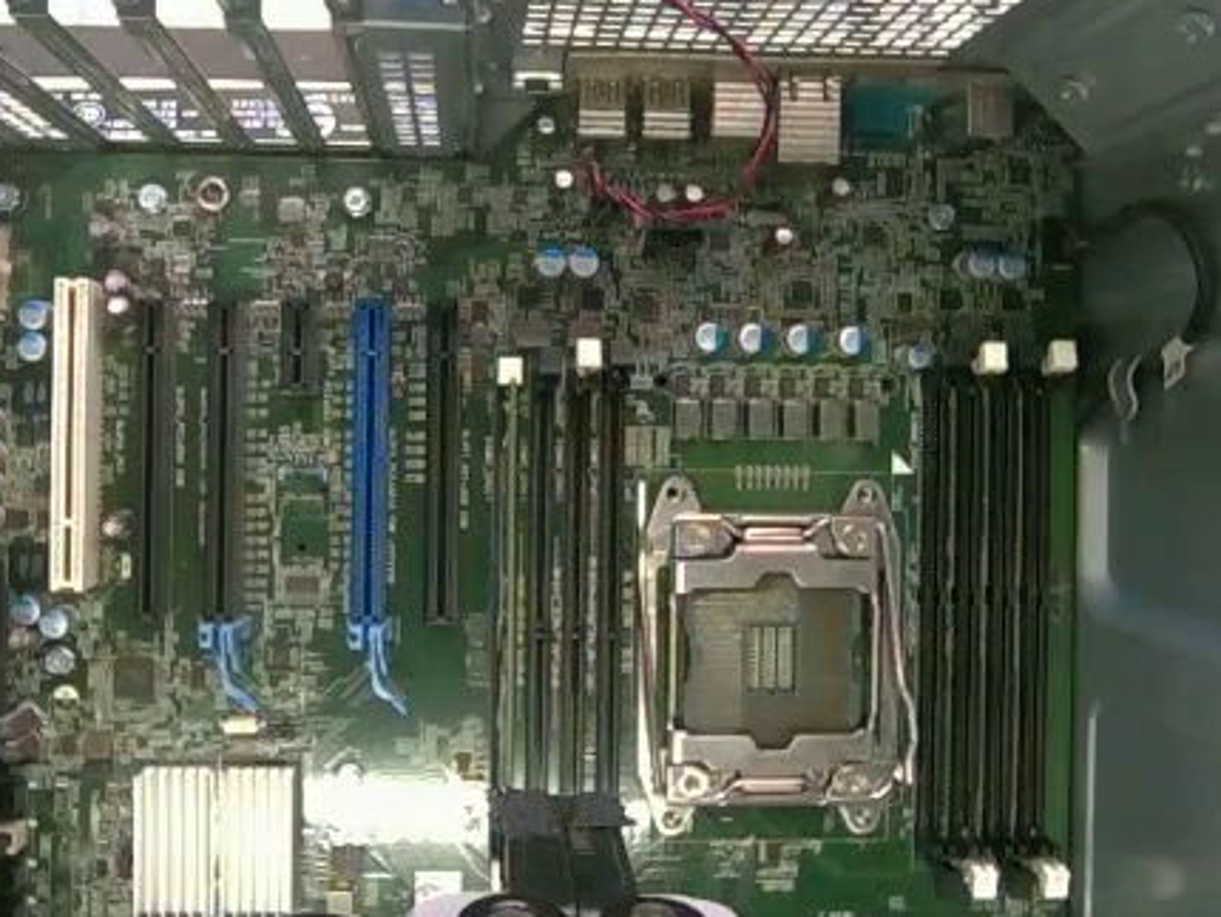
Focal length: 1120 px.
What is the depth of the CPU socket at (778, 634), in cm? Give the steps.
Real size ≈ 8.3 cm
Edge pixels: (778, 515), (778, 802)
Size in the image = 802 - 515 = 287 px
Depth = focal length * real size / size in the image = 1120 * 8.3 / 287 = 32.4 cm
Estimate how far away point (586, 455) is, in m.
0.324
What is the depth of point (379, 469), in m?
0.317
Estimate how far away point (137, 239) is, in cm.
32.2
